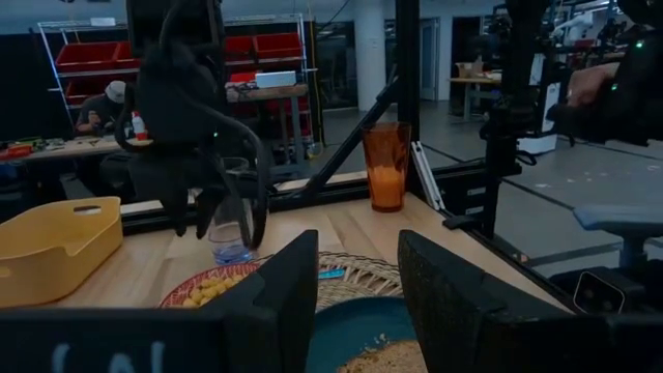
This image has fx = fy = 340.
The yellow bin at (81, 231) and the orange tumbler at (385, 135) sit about 21.9 in from each other.
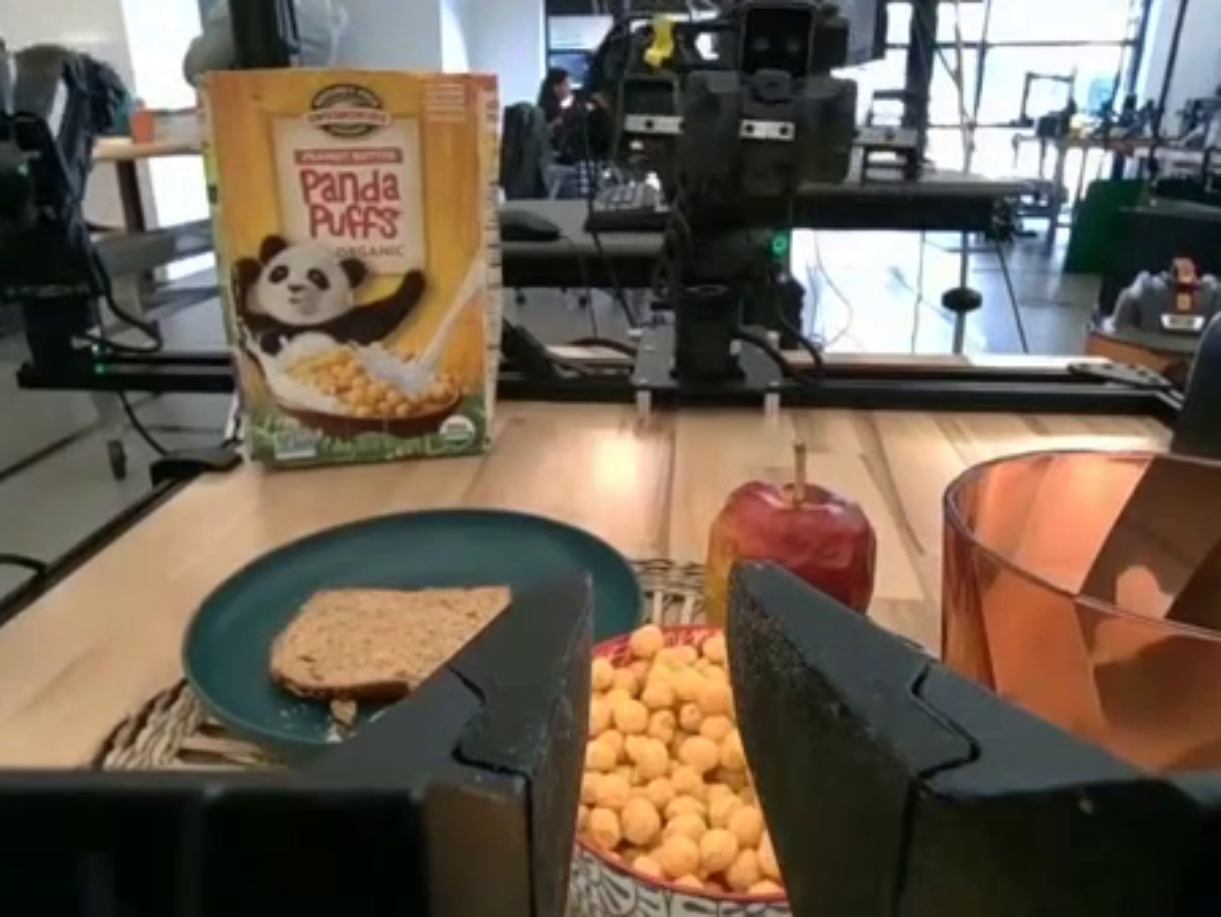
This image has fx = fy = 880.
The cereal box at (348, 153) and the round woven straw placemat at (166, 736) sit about 14.5 in from each other.
